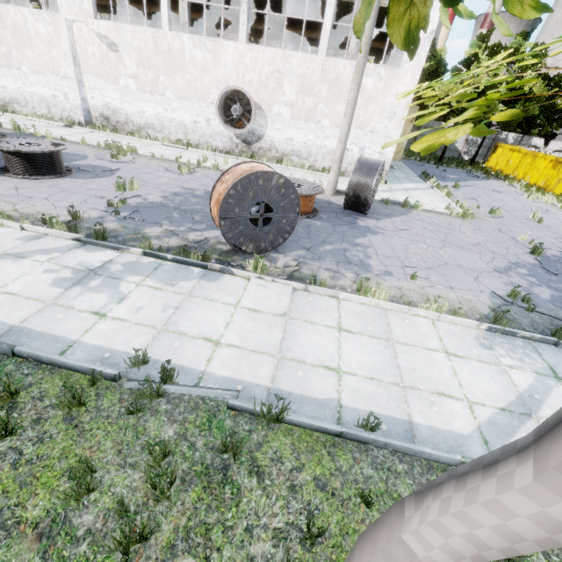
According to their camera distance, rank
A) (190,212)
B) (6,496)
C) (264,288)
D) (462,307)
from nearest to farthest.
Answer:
(6,496) < (264,288) < (462,307) < (190,212)

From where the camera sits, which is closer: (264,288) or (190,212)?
(264,288)

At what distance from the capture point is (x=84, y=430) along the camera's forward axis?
3.21 meters

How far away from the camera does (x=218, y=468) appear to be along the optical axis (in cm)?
309

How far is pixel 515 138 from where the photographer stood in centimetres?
3294

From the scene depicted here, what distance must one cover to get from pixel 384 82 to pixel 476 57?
17987 mm

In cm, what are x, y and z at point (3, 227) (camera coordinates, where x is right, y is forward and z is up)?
(-650, 657, 124)

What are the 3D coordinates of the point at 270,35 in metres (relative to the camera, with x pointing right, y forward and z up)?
(-1.10, 28.14, 24.58)

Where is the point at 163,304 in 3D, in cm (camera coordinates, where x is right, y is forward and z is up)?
(-216, 518, -43)

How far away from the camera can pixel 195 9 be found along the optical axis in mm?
28047

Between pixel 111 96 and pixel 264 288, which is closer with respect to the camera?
pixel 264 288

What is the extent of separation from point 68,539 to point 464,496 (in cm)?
322

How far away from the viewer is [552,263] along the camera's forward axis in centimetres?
977

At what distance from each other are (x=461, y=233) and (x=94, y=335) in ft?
40.8

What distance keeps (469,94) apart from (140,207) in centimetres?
907

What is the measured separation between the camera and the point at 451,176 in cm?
2284

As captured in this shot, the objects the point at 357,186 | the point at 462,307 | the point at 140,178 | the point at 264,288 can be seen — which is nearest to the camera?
the point at 264,288

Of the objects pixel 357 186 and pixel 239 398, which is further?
pixel 357 186

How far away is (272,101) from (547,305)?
49.5ft

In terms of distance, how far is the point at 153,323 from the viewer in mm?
4742

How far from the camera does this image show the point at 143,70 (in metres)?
15.6

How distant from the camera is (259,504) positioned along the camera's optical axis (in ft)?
9.43

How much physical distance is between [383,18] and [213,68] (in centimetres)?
1824
